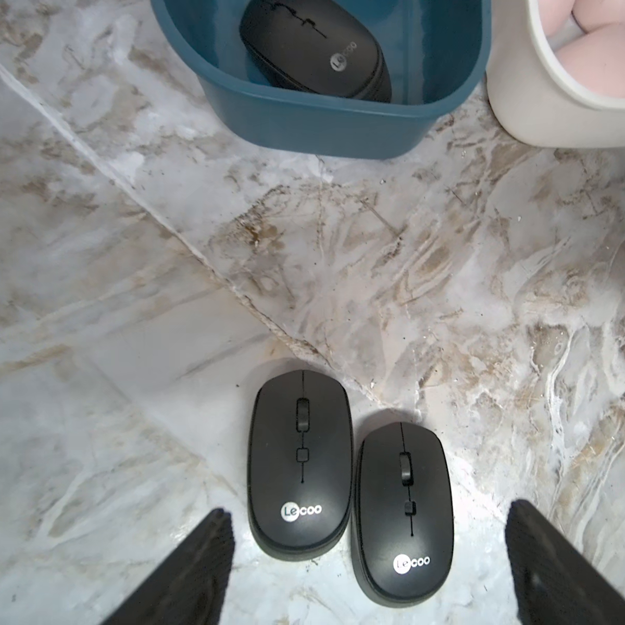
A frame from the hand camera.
**Find the true width of the black mouse near [301, 417].**
55 millimetres

**Which is the closer of the two, the blue bin near [433, 35] or the black mouse near [301, 417]?**
the black mouse

**Looking at this photo, what's the depth of the white bin near [551, 113]?**
211 millimetres

